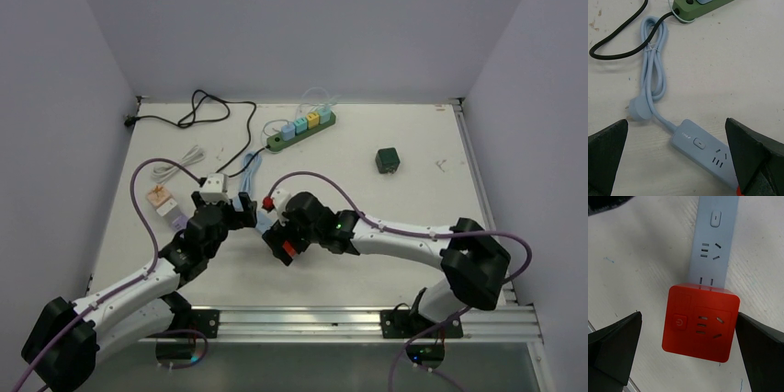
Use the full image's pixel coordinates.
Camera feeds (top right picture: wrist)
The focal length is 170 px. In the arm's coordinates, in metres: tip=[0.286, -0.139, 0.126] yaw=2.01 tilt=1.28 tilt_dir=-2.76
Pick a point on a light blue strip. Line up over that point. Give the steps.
Light blue strip: at (703, 148)
Spot straight below the gripper: (663, 142)
Gap right in the image ≈ 0.055 m
Gap up in the image ≈ -0.010 m
Image right, in the arm's axes = (cos(yaw), sin(yaw)) = (cos(2.01), sin(2.01)) = (-0.425, 0.905)
Image up, in the arm's axes = (-sin(yaw), cos(yaw)) = (-0.905, -0.425)
Move = gap right × image right + gap up × image up = 0.055 × (-0.425, 0.905) + (-0.010) × (-0.905, -0.425) = (-0.014, 0.054) m
Target = tip + move = (0.286, -0.139) + (-0.014, 0.054) = (0.272, -0.085) m
Distance to move = √((-0.014)² + 0.054²) = 0.056 m
Lined up already (within 0.02 m)? 0.056 ≥ 0.02, so no
